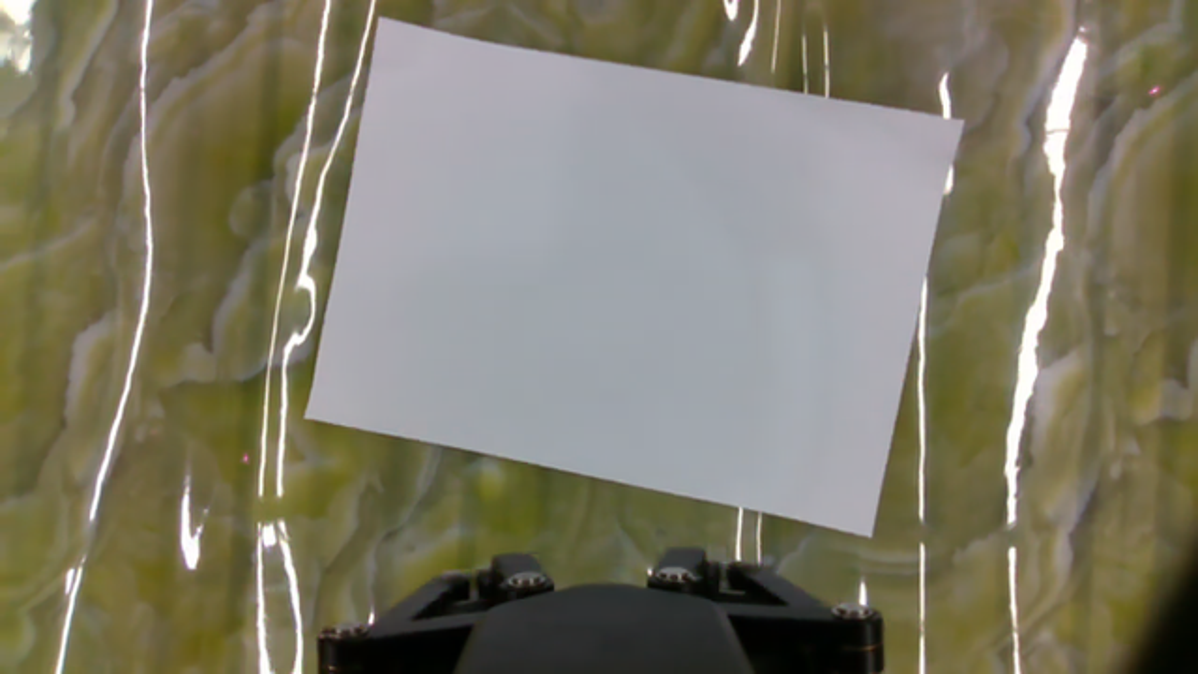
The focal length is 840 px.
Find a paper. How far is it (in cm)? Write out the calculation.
Position in the image: (639, 234)
Opposite edges: (347, 209), (913, 328)
Size in the image = √((913 − 347)² + (328 − 209)²) = 578 px
Physical size ≈ 30.2 cm
Depth = focal length × physical size / size in the image = 840 × 30.2 / 578 = 43.9 cm
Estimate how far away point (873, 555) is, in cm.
43.8
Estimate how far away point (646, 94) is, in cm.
44.1
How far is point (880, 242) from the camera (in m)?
0.436
